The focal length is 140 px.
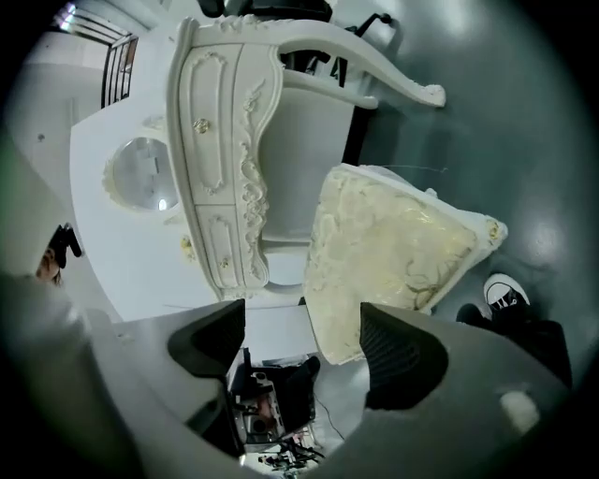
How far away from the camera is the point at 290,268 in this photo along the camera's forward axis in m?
1.173

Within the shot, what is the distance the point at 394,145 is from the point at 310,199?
53.1cm

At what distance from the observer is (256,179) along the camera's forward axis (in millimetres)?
333

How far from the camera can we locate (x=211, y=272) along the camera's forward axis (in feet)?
1.530

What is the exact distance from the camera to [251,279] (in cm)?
52.2

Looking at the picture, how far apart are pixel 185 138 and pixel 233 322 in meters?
0.377

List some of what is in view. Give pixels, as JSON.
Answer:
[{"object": "stool", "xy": [394, 243]}]

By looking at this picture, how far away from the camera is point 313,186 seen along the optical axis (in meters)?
0.797

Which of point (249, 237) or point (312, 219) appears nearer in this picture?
point (249, 237)

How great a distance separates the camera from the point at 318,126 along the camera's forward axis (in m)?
0.607

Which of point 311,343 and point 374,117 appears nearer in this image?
point 374,117

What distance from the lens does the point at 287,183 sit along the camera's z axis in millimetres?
756

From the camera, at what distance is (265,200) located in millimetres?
377

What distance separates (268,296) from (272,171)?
2.058 feet

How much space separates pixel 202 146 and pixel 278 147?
0.461 meters

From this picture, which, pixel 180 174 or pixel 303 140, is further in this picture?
pixel 303 140

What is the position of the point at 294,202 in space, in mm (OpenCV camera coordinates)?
(-30, -196, 832)

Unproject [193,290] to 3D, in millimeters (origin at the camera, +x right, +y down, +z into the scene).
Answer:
(-1031, 538, 1143)
